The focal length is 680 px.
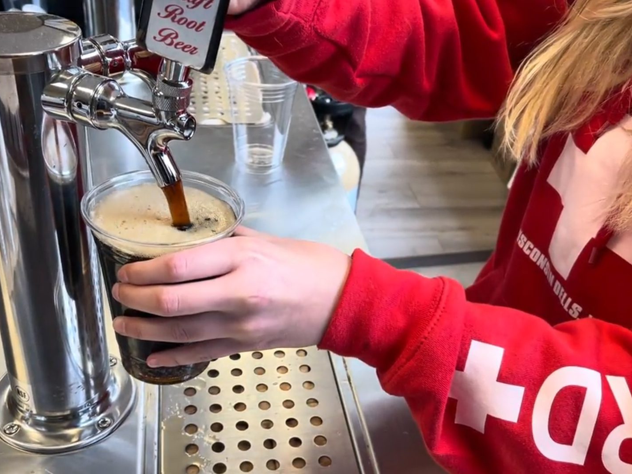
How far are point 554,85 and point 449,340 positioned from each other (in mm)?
324

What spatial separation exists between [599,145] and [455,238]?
59.6 inches

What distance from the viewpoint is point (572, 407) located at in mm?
448

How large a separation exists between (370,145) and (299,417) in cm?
216

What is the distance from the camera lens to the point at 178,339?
0.39 meters

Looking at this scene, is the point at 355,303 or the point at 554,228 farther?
the point at 554,228

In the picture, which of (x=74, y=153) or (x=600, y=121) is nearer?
(x=74, y=153)

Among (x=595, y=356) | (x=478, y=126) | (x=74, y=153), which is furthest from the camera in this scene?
(x=478, y=126)

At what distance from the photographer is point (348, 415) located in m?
0.54

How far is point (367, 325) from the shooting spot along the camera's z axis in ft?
1.44

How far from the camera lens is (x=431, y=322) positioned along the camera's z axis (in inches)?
17.5

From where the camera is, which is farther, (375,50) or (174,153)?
(174,153)

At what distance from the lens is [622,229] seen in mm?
570

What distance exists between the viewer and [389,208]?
2240 mm

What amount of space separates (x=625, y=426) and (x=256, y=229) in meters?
0.41

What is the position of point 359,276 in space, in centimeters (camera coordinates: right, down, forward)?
(3, 3, 44)

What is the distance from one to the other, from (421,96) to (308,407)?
368 mm

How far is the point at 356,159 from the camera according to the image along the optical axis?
1.48 meters

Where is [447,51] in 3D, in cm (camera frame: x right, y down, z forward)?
(14, -19, 72)

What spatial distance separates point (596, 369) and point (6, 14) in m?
0.42

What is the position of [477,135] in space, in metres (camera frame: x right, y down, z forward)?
(0.63, -0.40, 2.72)

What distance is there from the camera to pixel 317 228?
75cm

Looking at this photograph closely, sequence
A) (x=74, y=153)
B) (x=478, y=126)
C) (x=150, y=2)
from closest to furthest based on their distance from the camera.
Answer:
(x=150, y=2) → (x=74, y=153) → (x=478, y=126)
